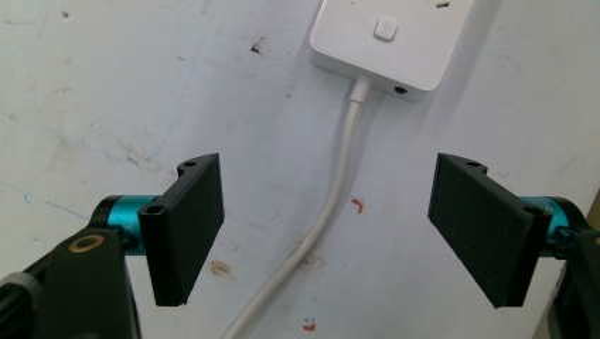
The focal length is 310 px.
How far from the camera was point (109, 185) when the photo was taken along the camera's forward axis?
0.237 m

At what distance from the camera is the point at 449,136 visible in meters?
0.215

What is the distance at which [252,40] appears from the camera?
0.226m

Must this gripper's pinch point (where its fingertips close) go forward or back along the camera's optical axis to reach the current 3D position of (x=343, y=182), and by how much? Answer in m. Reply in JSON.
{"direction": "forward", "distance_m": 0.105}

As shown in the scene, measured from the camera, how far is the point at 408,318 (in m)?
0.219

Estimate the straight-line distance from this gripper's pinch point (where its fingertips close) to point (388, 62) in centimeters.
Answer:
11.2

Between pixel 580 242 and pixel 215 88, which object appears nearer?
pixel 580 242

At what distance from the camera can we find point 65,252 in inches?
2.45

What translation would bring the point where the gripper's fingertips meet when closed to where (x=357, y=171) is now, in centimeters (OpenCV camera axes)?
(3.1, -0.1, 10.9)

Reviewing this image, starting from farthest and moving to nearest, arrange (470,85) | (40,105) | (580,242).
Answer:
(40,105)
(470,85)
(580,242)

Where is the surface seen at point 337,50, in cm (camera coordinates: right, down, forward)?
(2.3, -7.5, 19.1)

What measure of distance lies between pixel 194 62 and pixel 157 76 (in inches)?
1.21

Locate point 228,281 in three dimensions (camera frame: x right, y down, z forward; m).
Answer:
(-0.054, 0.084, 0.230)

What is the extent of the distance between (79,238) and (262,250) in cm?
16.8

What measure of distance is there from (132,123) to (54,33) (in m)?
0.096

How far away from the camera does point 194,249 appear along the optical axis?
0.085 meters

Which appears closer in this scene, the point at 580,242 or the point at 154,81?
the point at 580,242

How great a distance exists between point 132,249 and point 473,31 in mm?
242

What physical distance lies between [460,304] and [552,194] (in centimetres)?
9.9

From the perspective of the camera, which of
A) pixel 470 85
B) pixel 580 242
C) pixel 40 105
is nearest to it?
pixel 580 242

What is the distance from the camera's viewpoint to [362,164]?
0.220 meters

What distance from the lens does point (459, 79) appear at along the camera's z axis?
0.214m

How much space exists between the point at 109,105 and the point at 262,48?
12.6 cm

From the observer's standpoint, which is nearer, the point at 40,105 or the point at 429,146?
the point at 429,146

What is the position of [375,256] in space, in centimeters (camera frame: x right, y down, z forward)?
(5.4, 6.2, 22.0)

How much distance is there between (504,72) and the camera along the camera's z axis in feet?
0.693

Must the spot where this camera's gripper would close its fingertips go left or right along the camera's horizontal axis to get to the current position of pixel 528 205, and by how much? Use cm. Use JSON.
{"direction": "right", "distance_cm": 4.5}
